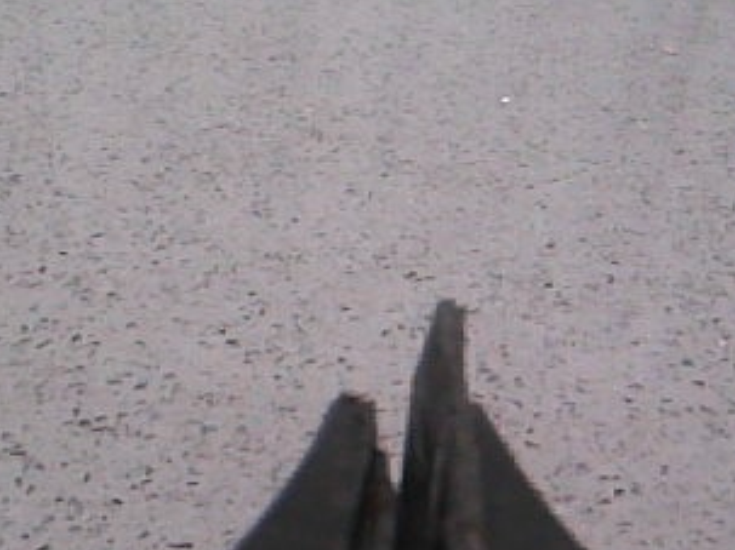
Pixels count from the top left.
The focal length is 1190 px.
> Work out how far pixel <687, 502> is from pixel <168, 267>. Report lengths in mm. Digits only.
130
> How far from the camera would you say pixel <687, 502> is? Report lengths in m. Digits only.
0.221
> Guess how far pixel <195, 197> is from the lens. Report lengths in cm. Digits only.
31.3
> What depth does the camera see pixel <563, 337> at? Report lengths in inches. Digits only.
10.5
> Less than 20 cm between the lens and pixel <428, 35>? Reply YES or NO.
NO
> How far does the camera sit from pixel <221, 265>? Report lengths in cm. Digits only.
28.4
